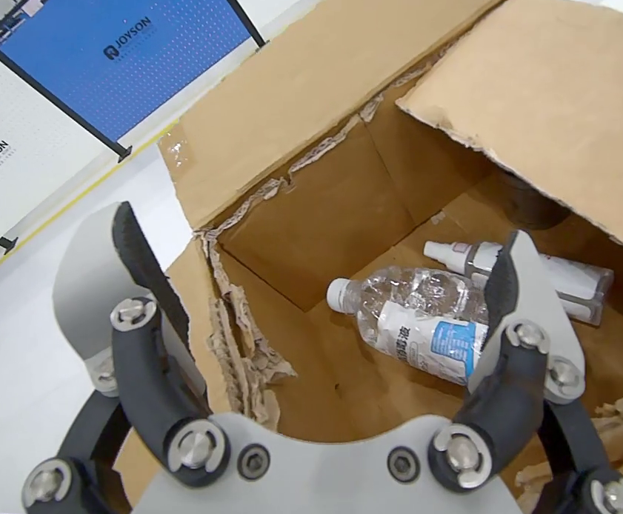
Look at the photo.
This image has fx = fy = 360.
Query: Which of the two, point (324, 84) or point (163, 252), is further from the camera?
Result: point (163, 252)
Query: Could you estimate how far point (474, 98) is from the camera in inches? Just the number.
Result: 8.3
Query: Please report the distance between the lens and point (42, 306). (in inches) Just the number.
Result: 83.1
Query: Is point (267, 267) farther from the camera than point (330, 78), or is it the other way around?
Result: point (267, 267)
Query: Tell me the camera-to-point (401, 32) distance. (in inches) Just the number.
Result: 9.8
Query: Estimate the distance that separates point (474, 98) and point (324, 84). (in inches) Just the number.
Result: 4.5
